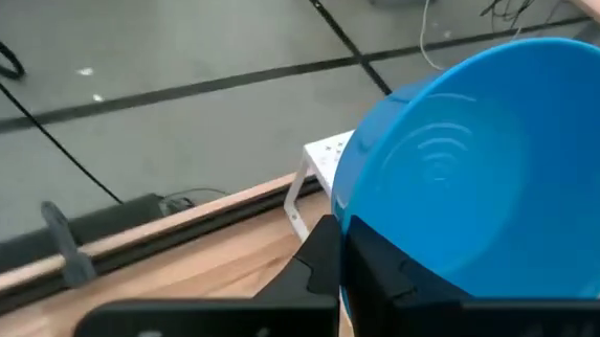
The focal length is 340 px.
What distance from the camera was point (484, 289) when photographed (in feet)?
0.474

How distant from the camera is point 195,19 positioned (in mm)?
2043

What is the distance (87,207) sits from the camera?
1290 millimetres

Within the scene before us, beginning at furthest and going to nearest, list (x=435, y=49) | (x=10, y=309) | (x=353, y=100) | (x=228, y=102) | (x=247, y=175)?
(x=435, y=49) > (x=353, y=100) > (x=228, y=102) > (x=247, y=175) > (x=10, y=309)

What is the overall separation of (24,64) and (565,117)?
206.1cm

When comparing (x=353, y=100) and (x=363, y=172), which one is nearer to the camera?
(x=363, y=172)

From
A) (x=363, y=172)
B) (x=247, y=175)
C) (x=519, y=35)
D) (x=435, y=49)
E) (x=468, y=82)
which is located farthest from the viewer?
(x=519, y=35)

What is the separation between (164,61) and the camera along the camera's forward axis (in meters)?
1.804

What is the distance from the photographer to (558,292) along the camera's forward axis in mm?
132

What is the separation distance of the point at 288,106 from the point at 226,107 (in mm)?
323

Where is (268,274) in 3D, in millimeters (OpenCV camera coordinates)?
(-38, 129, 409)

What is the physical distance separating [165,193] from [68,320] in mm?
1093

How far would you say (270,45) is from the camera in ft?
6.802

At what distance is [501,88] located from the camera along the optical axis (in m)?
0.126

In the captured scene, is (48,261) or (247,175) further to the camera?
(247,175)

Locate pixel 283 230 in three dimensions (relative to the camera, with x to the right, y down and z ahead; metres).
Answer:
(-0.022, 0.082, 0.445)

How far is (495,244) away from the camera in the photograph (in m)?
0.153

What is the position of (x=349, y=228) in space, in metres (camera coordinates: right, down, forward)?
(0.014, 0.017, 0.093)

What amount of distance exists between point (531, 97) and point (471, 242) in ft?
0.224

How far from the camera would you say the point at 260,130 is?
1.683 m

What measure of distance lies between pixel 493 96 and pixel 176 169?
1461 mm

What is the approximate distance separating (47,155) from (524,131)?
1656 mm
